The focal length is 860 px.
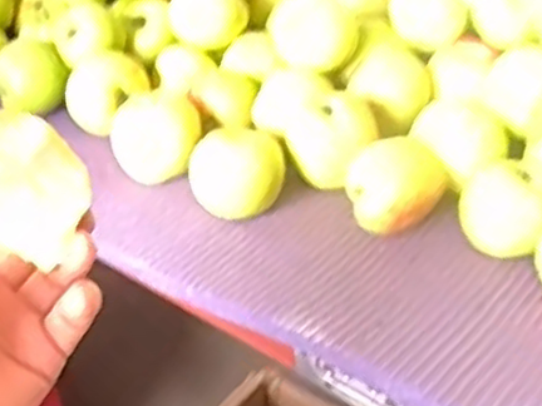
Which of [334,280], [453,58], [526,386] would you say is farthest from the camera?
[453,58]

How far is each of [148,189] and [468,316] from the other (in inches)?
9.94

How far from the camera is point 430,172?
574mm

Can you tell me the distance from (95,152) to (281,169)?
0.519 ft

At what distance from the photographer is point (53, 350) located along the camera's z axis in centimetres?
35.1

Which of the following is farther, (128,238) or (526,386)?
(128,238)

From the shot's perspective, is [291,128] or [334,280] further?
[291,128]

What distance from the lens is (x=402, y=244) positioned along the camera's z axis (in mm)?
594

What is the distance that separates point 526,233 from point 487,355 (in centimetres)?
8.9

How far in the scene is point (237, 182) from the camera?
1.957 ft

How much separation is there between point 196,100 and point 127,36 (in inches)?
4.72

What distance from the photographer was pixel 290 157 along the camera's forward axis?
0.634 metres

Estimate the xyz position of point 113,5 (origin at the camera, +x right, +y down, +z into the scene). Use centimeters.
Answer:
(-15.0, -18.8, 81.9)

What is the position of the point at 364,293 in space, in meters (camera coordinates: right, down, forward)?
(0.060, 0.058, 0.557)

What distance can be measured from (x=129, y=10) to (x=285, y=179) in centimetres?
25.5

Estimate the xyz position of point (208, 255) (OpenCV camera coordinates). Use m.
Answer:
(-0.043, 0.036, 0.591)

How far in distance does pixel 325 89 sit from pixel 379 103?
0.165ft

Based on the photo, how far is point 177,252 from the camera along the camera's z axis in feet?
1.951

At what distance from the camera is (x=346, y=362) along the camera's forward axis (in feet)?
1.647

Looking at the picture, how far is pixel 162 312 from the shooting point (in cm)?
96.4

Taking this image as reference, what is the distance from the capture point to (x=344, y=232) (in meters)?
0.603

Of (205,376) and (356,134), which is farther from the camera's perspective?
(205,376)

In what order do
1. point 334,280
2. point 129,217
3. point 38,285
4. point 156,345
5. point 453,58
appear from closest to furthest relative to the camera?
point 38,285, point 334,280, point 129,217, point 453,58, point 156,345
